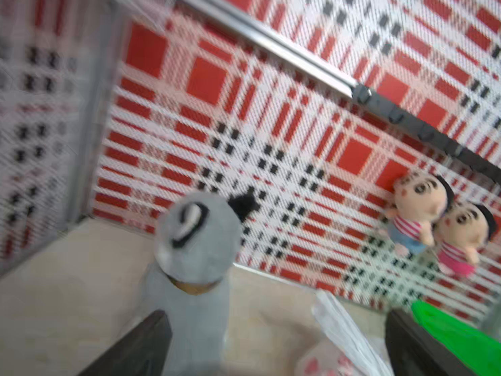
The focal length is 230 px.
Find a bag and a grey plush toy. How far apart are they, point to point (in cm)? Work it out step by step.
Bag: pixel (345, 368), depth ≈ 28.0 cm
Grey plush toy: pixel (186, 286), depth ≈ 27.6 cm
Gap in the image plane ≈ 21.7 cm
Depth gap = 28.0 − 27.6 = 0.4 cm
Total distance = √(gap in the image plane² + depth gap²) = √(21.7² + 0.4²) = 21.7 cm
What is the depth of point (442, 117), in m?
0.53
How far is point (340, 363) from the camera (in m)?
0.28
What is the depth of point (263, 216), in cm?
58.1
